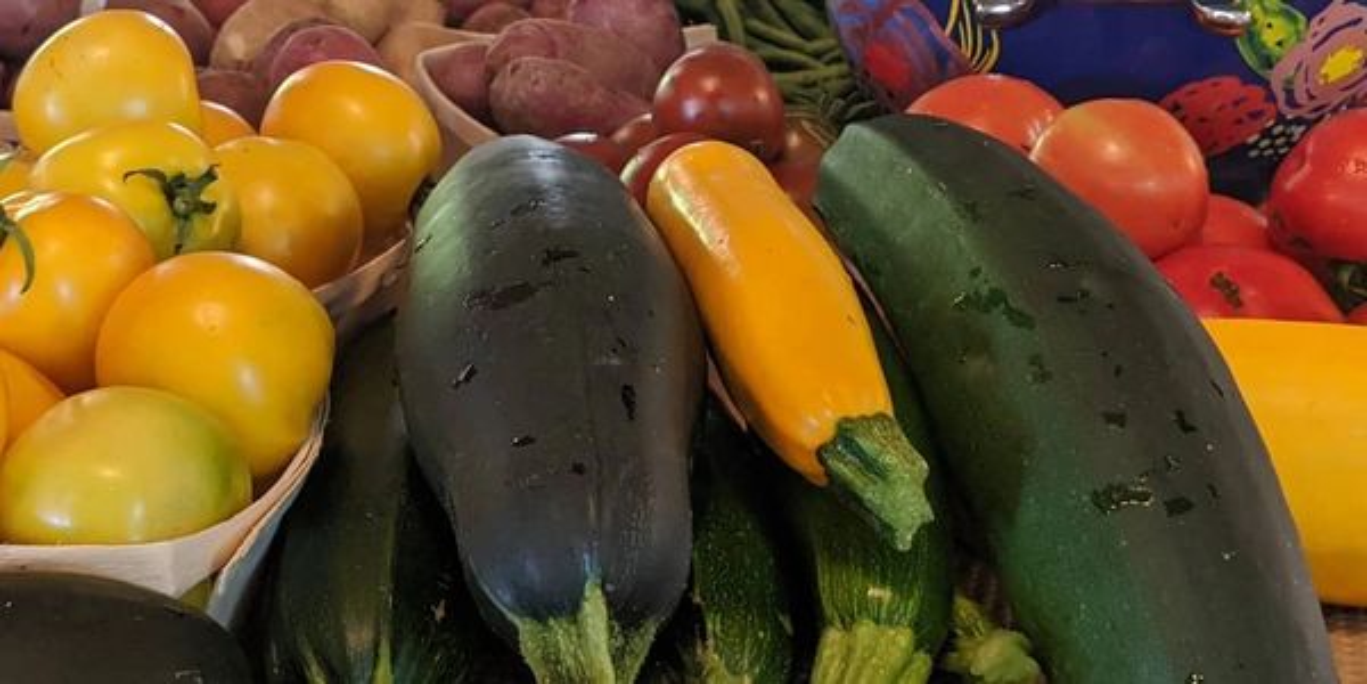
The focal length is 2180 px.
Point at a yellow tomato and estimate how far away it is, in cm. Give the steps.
Pixel: (226, 347)
Endpoints: (124, 290), (322, 400)
Apparent span = √((322 - 124)² + (400 - 290)²) = 227 px
Physical span ≈ 7.4 cm
Distance = focal length × physical span / apparent span = 2180 × 7.4 / 227 = 71.1 cm
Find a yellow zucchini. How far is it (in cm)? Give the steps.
Pixel: (789, 334)
Endpoints: (684, 147), (907, 543)
Apparent span = √((907 - 684)² + (543 - 147)²) = 454 px
Physical span ≈ 14.8 cm
Distance = focal length × physical span / apparent span = 2180 × 14.8 / 454 = 71.1 cm
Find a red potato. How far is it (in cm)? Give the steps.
Pixel: (577, 51)
Endpoints: (500, 35), (661, 71)
Apparent span = √((661 - 500)² + (71 - 35)²) = 165 px
Physical span ≈ 8.4 cm
Distance = focal length × physical span / apparent span = 2180 × 8.4 / 165 = 111.0 cm
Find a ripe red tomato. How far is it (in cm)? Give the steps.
Pixel: (1131, 169)
Endpoints: (1060, 117), (1204, 222)
Apparent span = √((1204 - 1060)² + (222 - 117)²) = 178 px
Physical span ≈ 7.3 cm
Distance = focal length × physical span / apparent span = 2180 × 7.3 / 178 = 89.4 cm
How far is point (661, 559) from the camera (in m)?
0.632
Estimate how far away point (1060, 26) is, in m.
0.974
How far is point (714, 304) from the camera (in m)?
0.734
